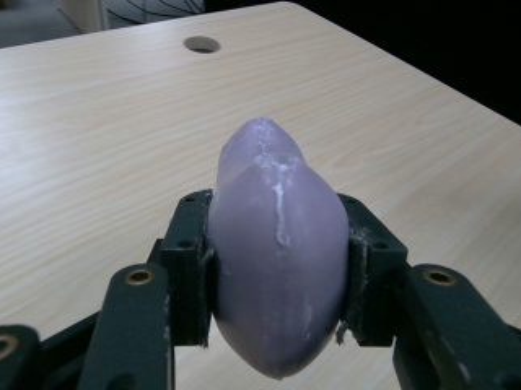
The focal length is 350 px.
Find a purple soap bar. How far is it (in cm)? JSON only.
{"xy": [279, 228], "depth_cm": 7.0}
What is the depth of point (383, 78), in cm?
49.1
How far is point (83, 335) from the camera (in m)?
0.07
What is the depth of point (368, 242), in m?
0.08
